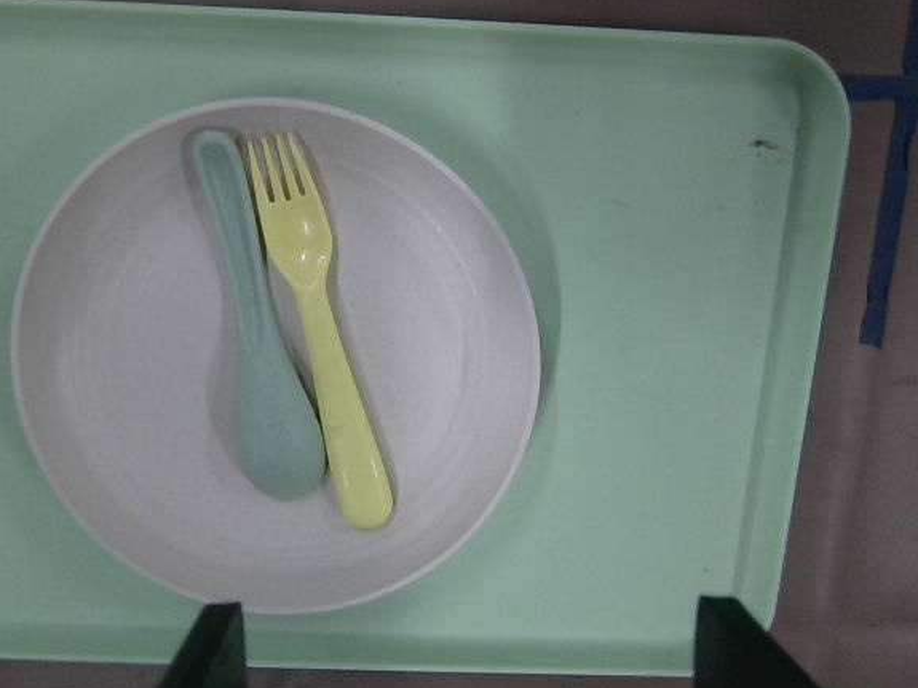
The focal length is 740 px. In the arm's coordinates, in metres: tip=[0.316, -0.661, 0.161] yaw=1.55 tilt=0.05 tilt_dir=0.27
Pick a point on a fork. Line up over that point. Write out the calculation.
Fork: pixel (291, 213)
Going straight down, the gripper lands at: (435, 436)
Offset right in the image ≈ -0.055 m
Offset up in the image ≈ 0.093 m
Image right, in the arm's axes = (cos(yaw), sin(yaw)) = (cos(1.55), sin(1.55)) = (0.021, 1.000)
Image up, in the arm's axes = (-sin(yaw), cos(yaw)) = (-1.000, 0.021)
Move = offset right * image right + offset up * image up = -0.055 * (0.021, 1.000) + 0.093 * (-1.000, 0.021) = (-0.094, -0.053) m
New position = tip + move = (0.316, -0.661) + (-0.094, -0.053) = (0.222, -0.714) m
Distance to move = sqrt((-0.094)^2 + (-0.053)^2) = 0.108 m
Already lined up (within 0.02 m)? 0.108 >= 0.02, so no
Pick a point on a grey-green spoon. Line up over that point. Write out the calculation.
Grey-green spoon: pixel (276, 436)
Going straight down, the gripper lands at: (435, 436)
Offset right in the image ≈ -0.064 m
Offset up in the image ≈ 0.004 m
Image right, in the arm's axes = (cos(yaw), sin(yaw)) = (cos(1.55), sin(1.55)) = (0.021, 1.000)
Image up, in the arm's axes = (-sin(yaw), cos(yaw)) = (-1.000, 0.021)
Move = offset right * image right + offset up * image up = -0.064 * (0.021, 1.000) + 0.004 * (-1.000, 0.021) = (-0.005, -0.064) m
New position = tip + move = (0.316, -0.661) + (-0.005, -0.064) = (0.311, -0.725) m
Distance to move = sqrt((-0.005)^2 + (-0.064)^2) = 0.064 m
Already lined up (within 0.02 m)? 0.064 >= 0.02, so no
